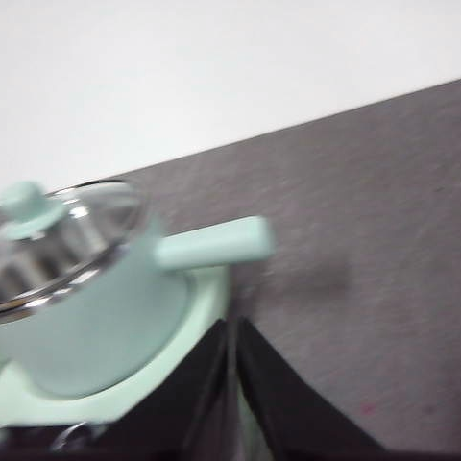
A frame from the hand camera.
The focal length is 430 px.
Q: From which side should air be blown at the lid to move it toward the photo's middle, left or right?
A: Left
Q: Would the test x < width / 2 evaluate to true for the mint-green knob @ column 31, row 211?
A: Yes
